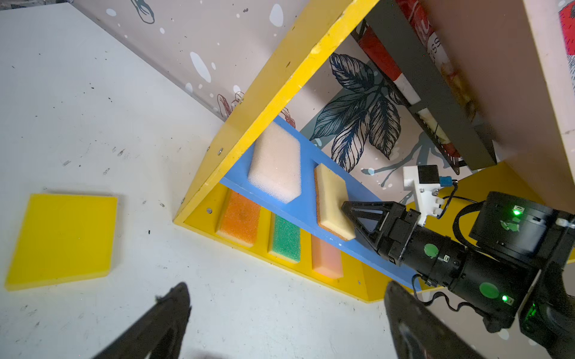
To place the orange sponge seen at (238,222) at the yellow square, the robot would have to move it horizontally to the left in the image.
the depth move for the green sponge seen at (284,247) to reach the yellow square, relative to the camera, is closer
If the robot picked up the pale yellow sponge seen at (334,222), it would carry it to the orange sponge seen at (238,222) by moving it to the left in the frame.
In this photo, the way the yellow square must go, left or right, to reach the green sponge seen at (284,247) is right.
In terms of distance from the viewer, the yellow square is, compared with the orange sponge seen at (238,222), closer.
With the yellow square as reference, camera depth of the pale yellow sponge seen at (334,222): farther.
